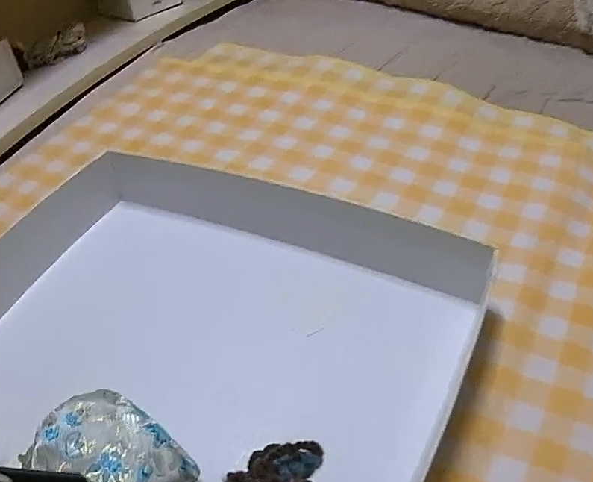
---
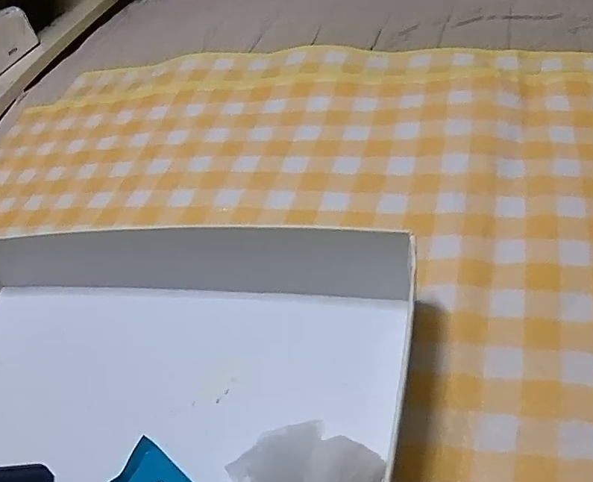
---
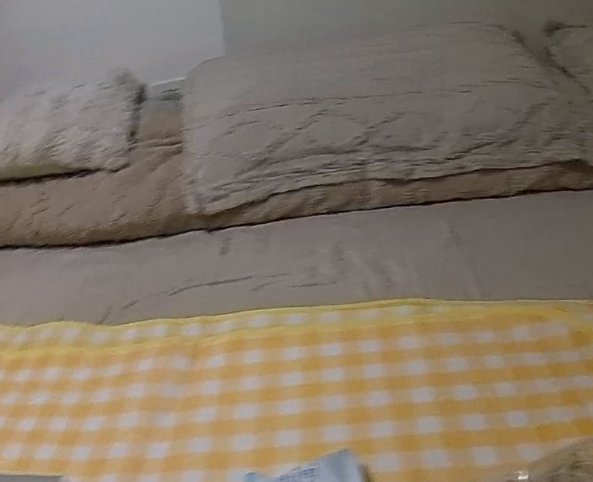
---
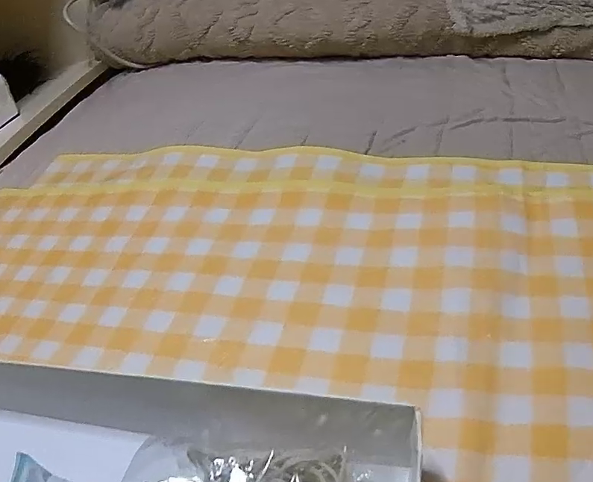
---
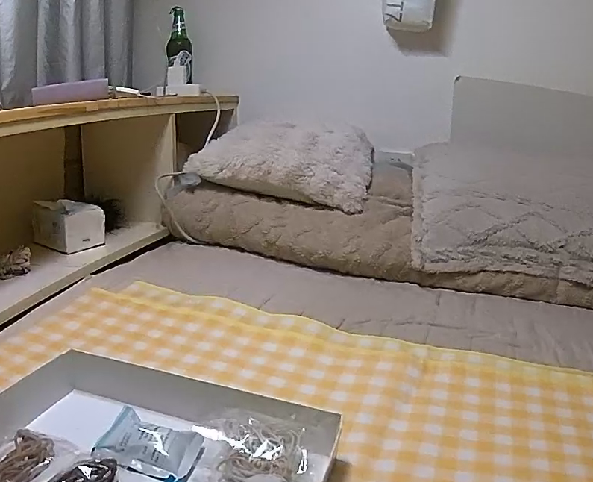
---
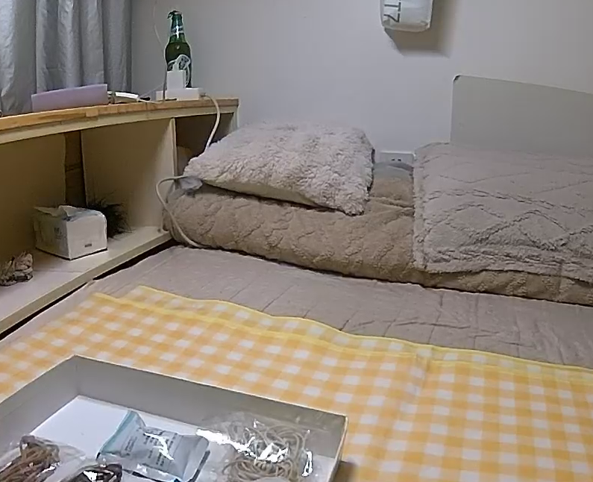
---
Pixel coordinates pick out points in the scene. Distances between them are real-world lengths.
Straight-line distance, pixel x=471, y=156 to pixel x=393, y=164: 18.5cm.
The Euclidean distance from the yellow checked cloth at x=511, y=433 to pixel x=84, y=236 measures 81.8cm.
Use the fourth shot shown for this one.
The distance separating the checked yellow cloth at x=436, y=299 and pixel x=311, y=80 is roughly 39.8cm.
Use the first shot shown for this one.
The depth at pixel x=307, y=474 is 20.0cm.
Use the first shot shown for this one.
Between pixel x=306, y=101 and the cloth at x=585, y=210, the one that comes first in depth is the cloth at x=585, y=210.
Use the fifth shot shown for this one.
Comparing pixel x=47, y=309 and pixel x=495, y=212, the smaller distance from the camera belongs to pixel x=47, y=309.
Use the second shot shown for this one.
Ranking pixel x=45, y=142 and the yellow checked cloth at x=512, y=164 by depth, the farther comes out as pixel x=45, y=142.
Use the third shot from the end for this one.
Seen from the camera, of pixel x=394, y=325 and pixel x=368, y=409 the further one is pixel x=394, y=325.
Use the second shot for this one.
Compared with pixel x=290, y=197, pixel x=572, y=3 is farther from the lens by 13.2cm.
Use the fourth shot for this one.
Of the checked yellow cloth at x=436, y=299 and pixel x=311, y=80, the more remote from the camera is pixel x=311, y=80.
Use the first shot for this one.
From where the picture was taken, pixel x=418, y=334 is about 33.6cm away.
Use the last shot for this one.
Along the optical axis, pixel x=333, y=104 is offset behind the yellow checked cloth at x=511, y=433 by 87.4cm.
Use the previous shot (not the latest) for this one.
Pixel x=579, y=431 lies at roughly 54.2cm from the camera.
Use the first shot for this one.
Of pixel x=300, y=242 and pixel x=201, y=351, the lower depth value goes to pixel x=201, y=351.
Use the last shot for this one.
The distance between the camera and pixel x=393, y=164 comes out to 129.2cm.
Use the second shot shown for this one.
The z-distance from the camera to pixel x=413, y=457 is 23.2cm.
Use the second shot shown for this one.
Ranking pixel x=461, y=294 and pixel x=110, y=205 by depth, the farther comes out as pixel x=110, y=205.
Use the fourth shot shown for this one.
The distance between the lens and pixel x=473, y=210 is 40.1cm.
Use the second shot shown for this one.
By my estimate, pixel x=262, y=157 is 42.8cm from the camera.
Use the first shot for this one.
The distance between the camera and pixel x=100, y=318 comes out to 36.0cm.
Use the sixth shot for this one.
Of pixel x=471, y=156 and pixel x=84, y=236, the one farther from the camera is pixel x=471, y=156.
